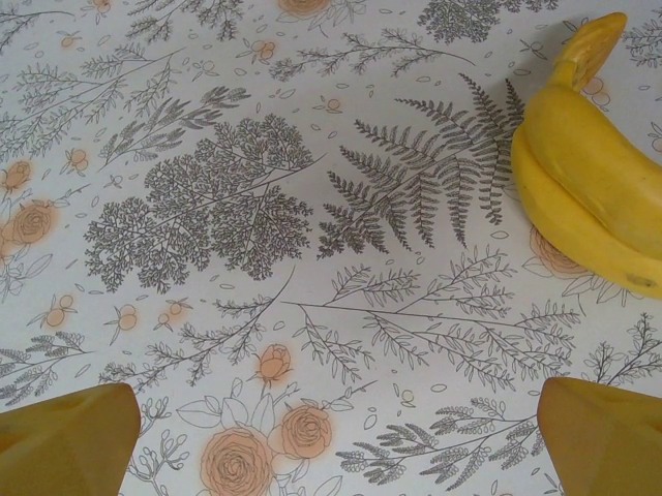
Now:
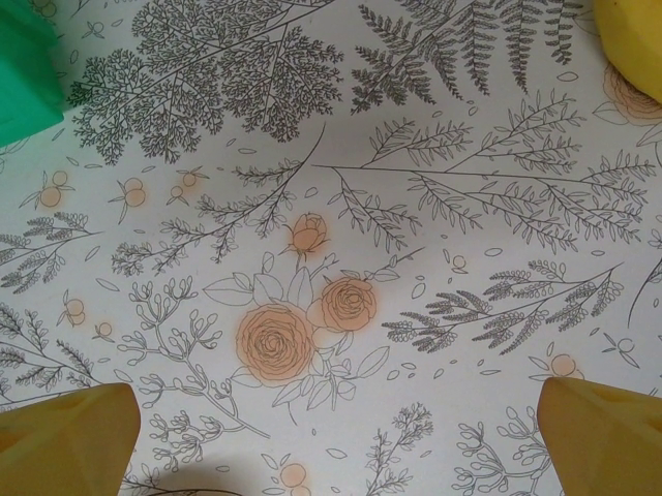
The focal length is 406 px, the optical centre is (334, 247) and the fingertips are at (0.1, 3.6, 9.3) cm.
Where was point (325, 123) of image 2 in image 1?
[294, 266]
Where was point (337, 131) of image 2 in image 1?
[304, 273]
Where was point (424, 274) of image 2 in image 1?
[376, 406]
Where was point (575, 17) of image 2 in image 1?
[503, 187]
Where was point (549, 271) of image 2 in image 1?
[490, 408]
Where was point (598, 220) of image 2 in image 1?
[532, 362]
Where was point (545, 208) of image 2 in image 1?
[484, 348]
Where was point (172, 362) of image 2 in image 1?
[139, 481]
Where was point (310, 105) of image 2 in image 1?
[283, 250]
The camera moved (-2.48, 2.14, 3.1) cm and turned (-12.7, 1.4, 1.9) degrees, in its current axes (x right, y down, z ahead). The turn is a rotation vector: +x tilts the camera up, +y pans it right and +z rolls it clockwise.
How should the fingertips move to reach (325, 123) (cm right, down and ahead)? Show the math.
Same point in image 1: (294, 266)
Lens distortion: small
Without the rotation = (294, 266) rotated by (12.7, -1.4, -1.9) degrees = (282, 177)
Parallax in y = 177 − 123 = 54 px
Pixels from centre = 177 − 247 = -70 px
Depth = (focal length × move down − pixels from centre × move ahead) / parallax = (406 × 2.14 − (-70) × 3.1) / 54 = (868.84 − (-217)) / 54 = 1085.84 / 54 = 20.1 cm
Right of the camera = (x − centre x) × depth / focal length = (325 − 334) × 20.1 / 406 = -0.4 cm
Down from the camera = (y − centre y) × depth / focal length = (123 − 247) × 20.1 / 406 = -6.1 cm
From the fingertips = (right, down, depth) − fingertips = (-0.4, -6.1, 20.1) − (0.1, 3.6, 9.3) = (-0.5, -9.7, 10.8) cm
Between the fingers? no
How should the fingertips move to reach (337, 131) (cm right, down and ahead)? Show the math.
Same point in image 1: (304, 273)
Lens distortion: small
Without the rotation = (304, 273) rotated by (12.7, -1.4, -1.9) degrees = (293, 184)
Parallax in y = 184 − 131 = 53 px
Pixels from centre = 184 − 247 = -63 px
Depth = (focal length × move down − pixels from centre × move ahead) / parallax = (406 × 2.14 − (-63) × 3.1) / 53 = (868.84 − (-195.3)) / 53 = 1064.14 / 53 = 20.1 cm
Right of the camera = (x − centre x) × depth / focal length = (337 − 334) × 20.1 / 406 = 0.1 cm
Down from the camera = (y − centre y) × depth / focal length = (131 − 247) × 20.1 / 406 = -5.7 cm
From the fingertips = (right, down, depth) − fingertips = (0.1, -5.7, 20.1) − (0.1, 3.6, 9.3) = (0.0, -9.3, 10.8) cm
Between the fingers? no
